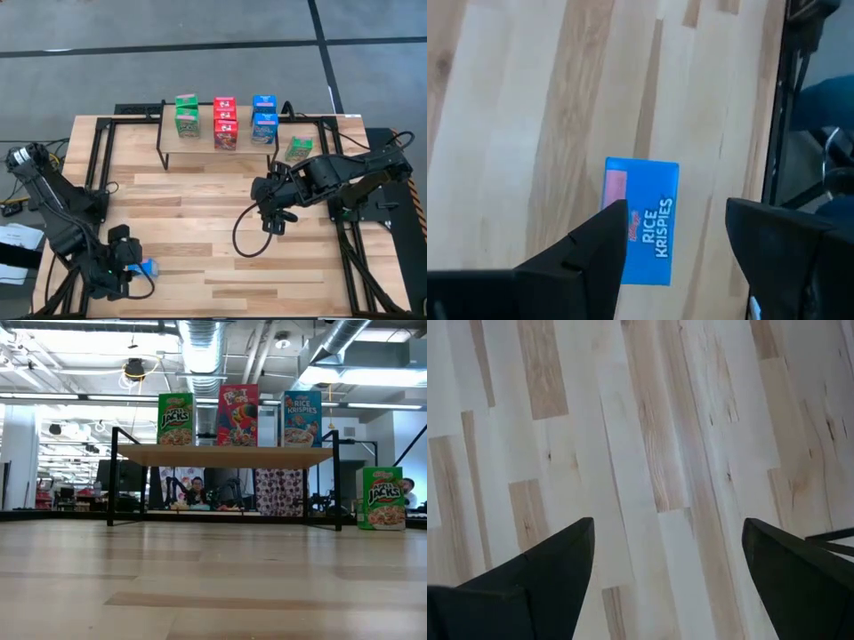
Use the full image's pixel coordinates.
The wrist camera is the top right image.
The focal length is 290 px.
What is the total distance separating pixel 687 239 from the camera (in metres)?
0.29

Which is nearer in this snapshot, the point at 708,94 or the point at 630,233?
the point at 630,233

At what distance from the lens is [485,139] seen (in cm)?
26.4

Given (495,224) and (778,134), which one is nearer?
(495,224)

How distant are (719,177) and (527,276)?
0.28 metres

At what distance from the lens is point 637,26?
290 mm

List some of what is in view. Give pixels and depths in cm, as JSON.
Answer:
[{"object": "flat blue box", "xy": [642, 220], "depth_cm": 15.8}]

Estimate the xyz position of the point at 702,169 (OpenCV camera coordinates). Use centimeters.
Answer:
(6.4, 1.0, 29.4)

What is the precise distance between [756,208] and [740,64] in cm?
25.9

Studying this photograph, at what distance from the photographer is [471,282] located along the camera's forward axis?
36mm

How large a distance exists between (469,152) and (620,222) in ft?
0.75

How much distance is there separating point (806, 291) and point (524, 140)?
257 mm

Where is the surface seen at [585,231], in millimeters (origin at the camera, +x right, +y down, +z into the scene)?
(-15, 19, 77)

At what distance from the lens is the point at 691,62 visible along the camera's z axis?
0.974ft

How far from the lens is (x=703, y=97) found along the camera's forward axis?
11.71 inches

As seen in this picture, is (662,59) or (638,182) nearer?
(638,182)

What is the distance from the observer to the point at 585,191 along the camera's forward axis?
0.904ft

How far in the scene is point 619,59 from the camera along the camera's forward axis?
0.29 meters
